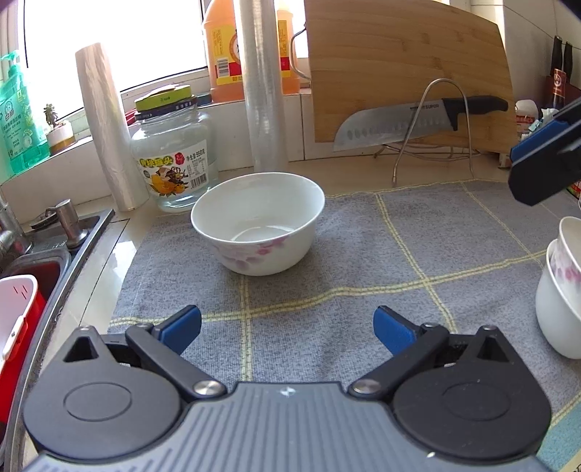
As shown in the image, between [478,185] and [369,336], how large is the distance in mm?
315

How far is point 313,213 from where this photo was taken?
0.221 metres

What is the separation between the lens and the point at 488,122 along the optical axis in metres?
0.299

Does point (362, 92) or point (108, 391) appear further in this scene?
point (362, 92)

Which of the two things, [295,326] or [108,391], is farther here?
[295,326]

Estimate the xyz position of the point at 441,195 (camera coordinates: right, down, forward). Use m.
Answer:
(0.196, -0.062, 0.303)

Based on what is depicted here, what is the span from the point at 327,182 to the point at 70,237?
370mm

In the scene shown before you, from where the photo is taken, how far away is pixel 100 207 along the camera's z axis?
1.204 feet

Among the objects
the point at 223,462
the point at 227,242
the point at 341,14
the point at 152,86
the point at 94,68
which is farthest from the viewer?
the point at 152,86

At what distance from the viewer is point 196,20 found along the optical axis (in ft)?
1.179

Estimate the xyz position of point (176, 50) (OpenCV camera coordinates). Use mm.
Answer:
(-215, -372, 393)

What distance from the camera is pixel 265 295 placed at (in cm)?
20.3

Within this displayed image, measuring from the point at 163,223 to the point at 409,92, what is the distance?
0.356 meters

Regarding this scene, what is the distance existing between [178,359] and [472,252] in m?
0.261

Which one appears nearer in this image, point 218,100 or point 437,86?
point 437,86

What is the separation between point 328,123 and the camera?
31.2 centimetres

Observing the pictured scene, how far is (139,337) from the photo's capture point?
0.270ft

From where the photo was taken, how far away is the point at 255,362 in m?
0.160

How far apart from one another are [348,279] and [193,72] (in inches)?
17.80

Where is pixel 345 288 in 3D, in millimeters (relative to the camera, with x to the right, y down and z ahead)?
(43, 34, 201)

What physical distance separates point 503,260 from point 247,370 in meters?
0.253

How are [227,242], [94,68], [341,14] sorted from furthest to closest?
[341,14] → [94,68] → [227,242]

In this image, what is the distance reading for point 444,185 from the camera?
1.065ft
